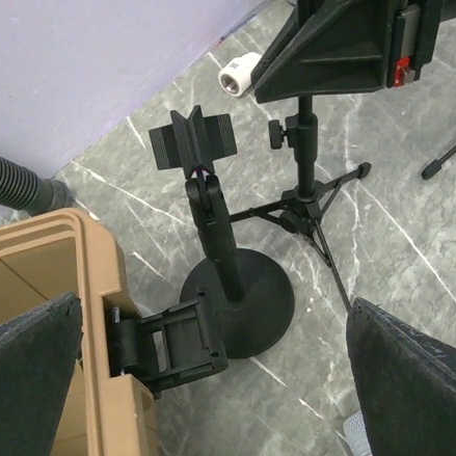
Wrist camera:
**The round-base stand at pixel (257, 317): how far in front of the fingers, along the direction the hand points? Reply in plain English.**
Along the gripper's pointing direction, the round-base stand at pixel (257, 317) lies ahead of the fingertips by 5.3 inches.

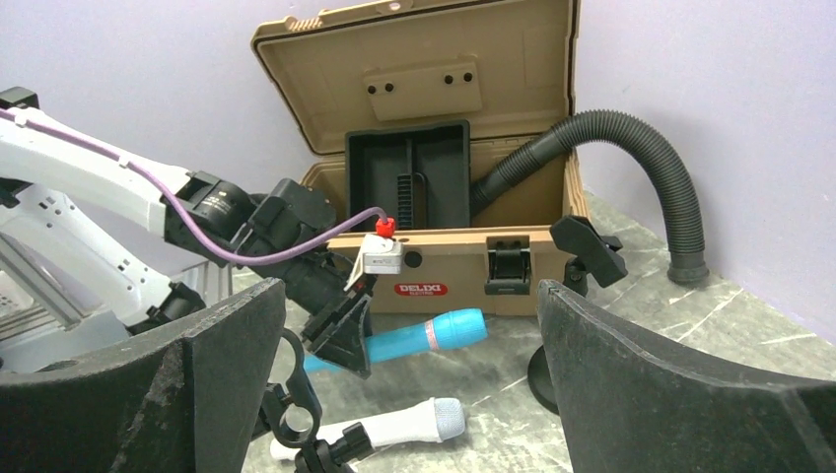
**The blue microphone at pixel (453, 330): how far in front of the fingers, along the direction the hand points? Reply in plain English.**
Along the gripper's pointing direction, the blue microphone at pixel (453, 330) lies ahead of the fingertips by 6.2 inches.

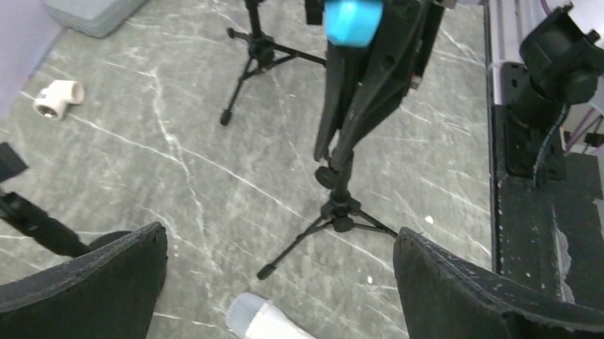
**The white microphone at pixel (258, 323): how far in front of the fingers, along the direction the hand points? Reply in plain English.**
Along the gripper's pointing direction, the white microphone at pixel (258, 323) lies ahead of the fingertips by 2.0 inches.

